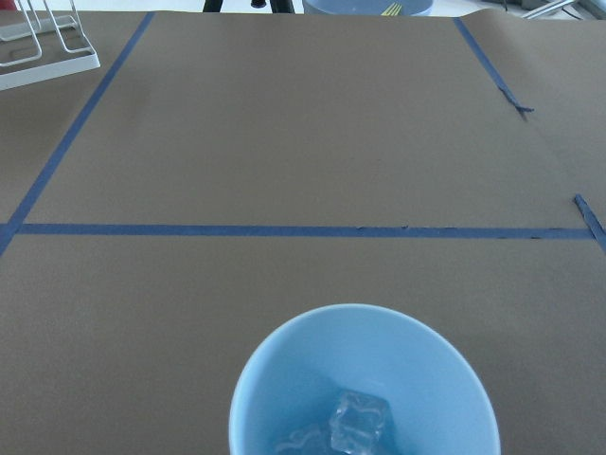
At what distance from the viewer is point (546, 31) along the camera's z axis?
55.7cm

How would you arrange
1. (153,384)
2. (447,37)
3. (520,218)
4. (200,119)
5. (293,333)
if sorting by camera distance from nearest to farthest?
(293,333) < (153,384) < (520,218) < (200,119) < (447,37)

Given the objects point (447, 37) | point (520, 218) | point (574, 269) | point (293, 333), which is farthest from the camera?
point (447, 37)

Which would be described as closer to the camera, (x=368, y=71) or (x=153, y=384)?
(x=153, y=384)

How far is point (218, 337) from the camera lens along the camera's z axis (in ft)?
0.80

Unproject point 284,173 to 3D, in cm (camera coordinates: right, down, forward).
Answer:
(-1.5, -4.4, 34.4)

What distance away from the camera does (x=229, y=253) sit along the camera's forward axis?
0.29 meters

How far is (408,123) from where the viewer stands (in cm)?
39.8

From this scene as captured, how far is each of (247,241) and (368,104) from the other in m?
0.21

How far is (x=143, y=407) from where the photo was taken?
215 millimetres

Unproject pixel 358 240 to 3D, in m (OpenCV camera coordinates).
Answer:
(0.037, 0.007, 0.296)

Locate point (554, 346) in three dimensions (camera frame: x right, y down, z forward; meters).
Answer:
(0.138, 0.064, 0.242)

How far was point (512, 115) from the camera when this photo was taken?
41.2 cm

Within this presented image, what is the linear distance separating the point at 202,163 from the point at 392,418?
244mm

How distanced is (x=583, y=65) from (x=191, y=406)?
0.53 meters

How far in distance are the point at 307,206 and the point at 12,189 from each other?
219 millimetres

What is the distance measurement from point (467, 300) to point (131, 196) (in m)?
0.24

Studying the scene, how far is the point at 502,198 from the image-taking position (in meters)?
0.33

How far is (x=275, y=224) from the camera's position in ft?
1.00

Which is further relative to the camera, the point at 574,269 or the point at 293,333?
the point at 574,269

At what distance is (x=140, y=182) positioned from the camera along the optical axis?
334mm

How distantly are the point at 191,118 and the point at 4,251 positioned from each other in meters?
0.19

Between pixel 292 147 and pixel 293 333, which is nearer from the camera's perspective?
pixel 293 333
